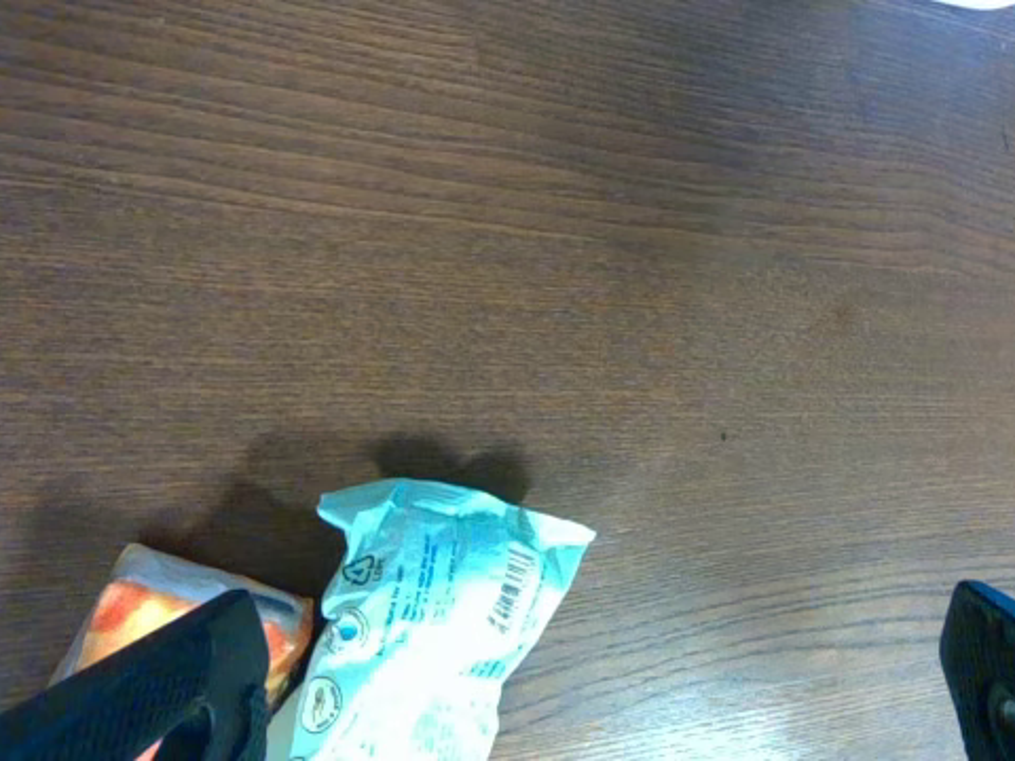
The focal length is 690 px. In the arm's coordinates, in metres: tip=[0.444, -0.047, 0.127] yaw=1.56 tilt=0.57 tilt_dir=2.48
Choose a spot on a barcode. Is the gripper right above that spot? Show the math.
Barcode: at (519, 561)
Spot straight below the gripper: (463, 490)
Error right in the image ≈ 0.015 m
Error up in the image ≈ -0.021 m
Image right, in the arm's axes = (cos(yaw), sin(yaw)) = (cos(1.56), sin(1.56)) = (0.011, 1.000)
Image up, in the arm's axes = (-sin(yaw), cos(yaw)) = (-1.000, 0.011)
Move = error right × image right + error up × image up = 0.015 × (0.011, 1.000) + (-0.021) × (-1.000, 0.011) = (0.021, 0.015) m
Target = tip + move = (0.444, -0.047) + (0.021, 0.015) = (0.465, -0.032) m
Distance to move = √(0.021² + 0.015²) = 0.026 m
Lined up (within 0.02 m)? 0.026 ≥ 0.02, so no
